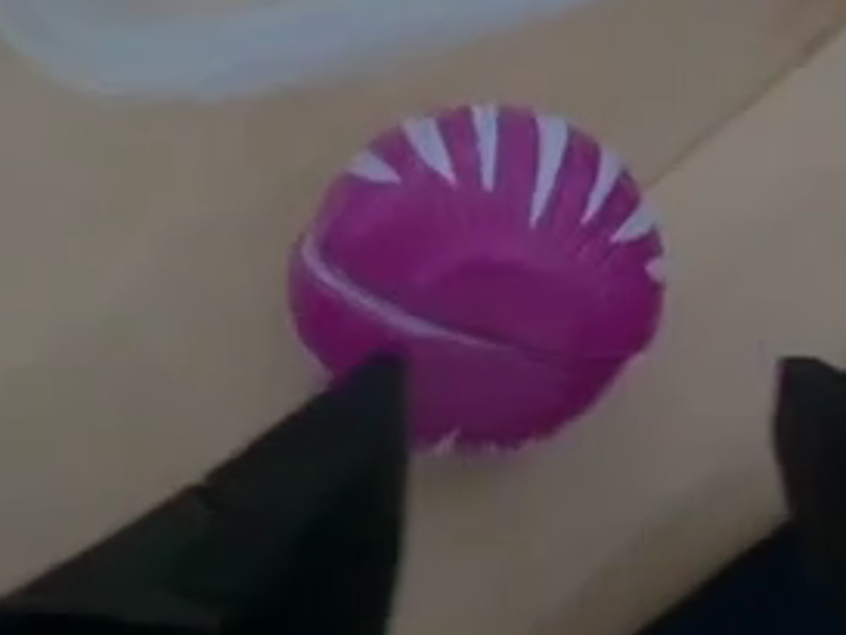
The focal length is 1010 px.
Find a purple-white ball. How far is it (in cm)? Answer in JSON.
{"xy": [472, 277], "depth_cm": 13.9}
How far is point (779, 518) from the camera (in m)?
0.18
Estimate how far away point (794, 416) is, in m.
0.10
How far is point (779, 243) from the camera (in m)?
0.19
